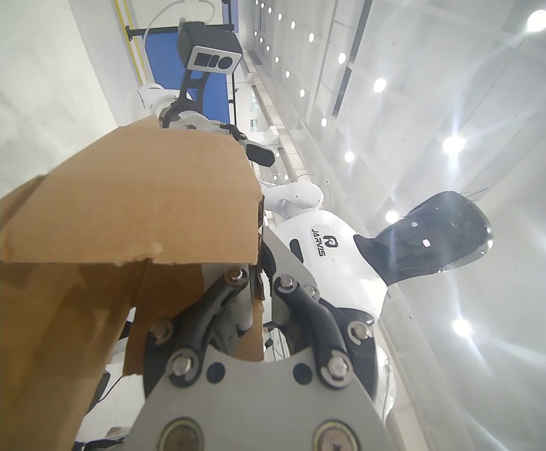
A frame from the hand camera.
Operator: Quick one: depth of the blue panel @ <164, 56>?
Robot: 2.29 m
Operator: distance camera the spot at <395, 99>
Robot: 4.09 m
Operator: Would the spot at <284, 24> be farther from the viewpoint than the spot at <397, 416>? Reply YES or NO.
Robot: YES
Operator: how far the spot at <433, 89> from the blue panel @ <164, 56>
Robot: 4.49 m
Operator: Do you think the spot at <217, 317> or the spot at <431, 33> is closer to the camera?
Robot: the spot at <217, 317>
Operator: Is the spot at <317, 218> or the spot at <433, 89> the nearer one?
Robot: the spot at <317, 218>
